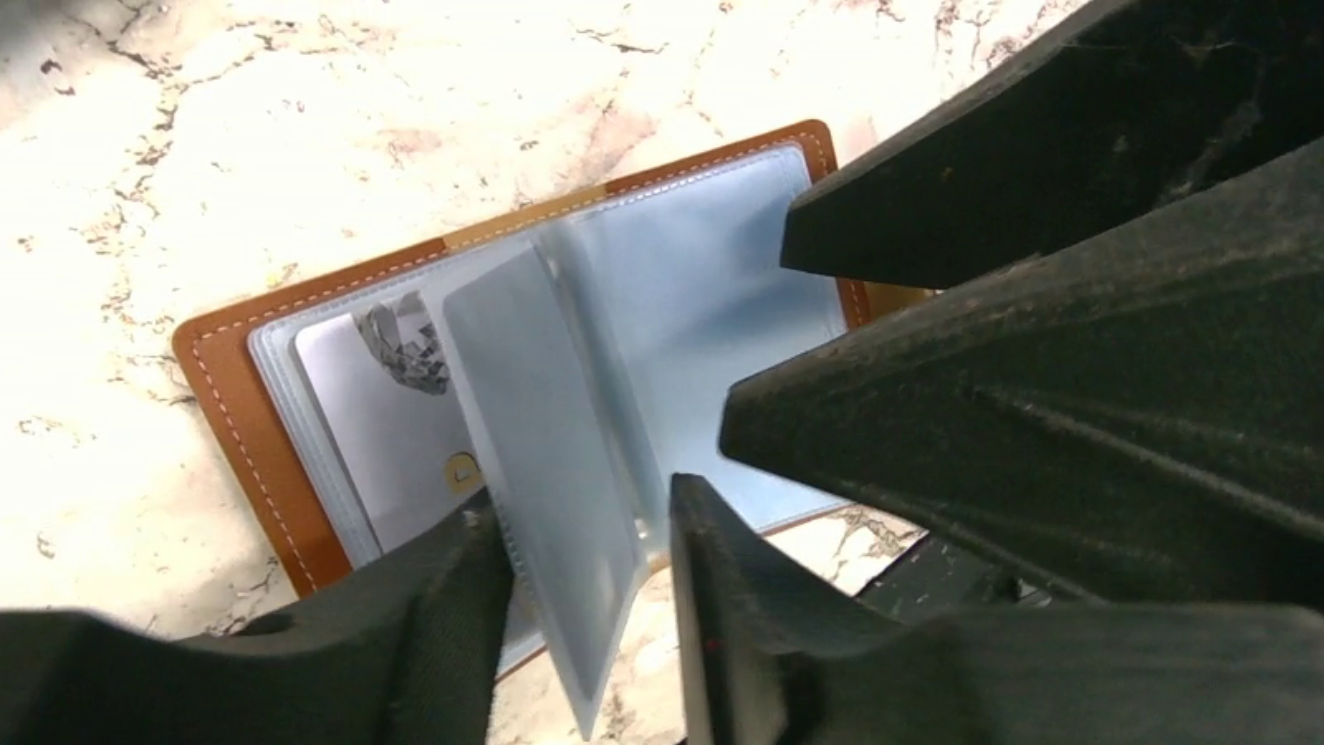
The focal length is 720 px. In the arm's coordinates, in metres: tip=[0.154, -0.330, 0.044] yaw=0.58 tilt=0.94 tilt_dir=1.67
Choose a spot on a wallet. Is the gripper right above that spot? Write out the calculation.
Wallet: at (517, 358)
Spot straight below the gripper: (585, 485)
Gap right in the picture ≈ -0.017 m
Gap up in the picture ≈ 0.028 m
Picture right, in the arm's axes = (cos(yaw), sin(yaw)) = (cos(0.58), sin(0.58)) = (0.836, 0.548)
Picture up, in the arm's axes = (-sin(yaw), cos(yaw)) = (-0.548, 0.836)
Move = gap right * picture right + gap up * picture up = -0.017 * (0.836, 0.548) + 0.028 * (-0.548, 0.836) = (-0.030, 0.014) m
Goal = tip + move = (0.154, -0.330) + (-0.030, 0.014) = (0.124, -0.316) m
Length of the move = sqrt((-0.030)^2 + 0.014^2) = 0.033 m
Lined up (within 0.02 m)? 0.033 >= 0.02, so no
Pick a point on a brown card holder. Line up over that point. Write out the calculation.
Brown card holder: at (211, 336)
Spot straight below the gripper: (585, 485)
Gap right in the picture ≈ -0.067 m
Gap up in the picture ≈ 0.032 m
Picture right, in the arm's axes = (cos(yaw), sin(yaw)) = (cos(0.58), sin(0.58)) = (0.836, 0.548)
Picture up, in the arm's axes = (-sin(yaw), cos(yaw)) = (-0.548, 0.836)
Move = gap right * picture right + gap up * picture up = -0.067 * (0.836, 0.548) + 0.032 * (-0.548, 0.836) = (-0.074, -0.010) m
Goal = tip + move = (0.154, -0.330) + (-0.074, -0.010) = (0.080, -0.340) m
Length of the move = sqrt((-0.074)^2 + (-0.010)^2) = 0.075 m
Lined up to begin with (within 0.02 m)? 0.075 >= 0.02, so no
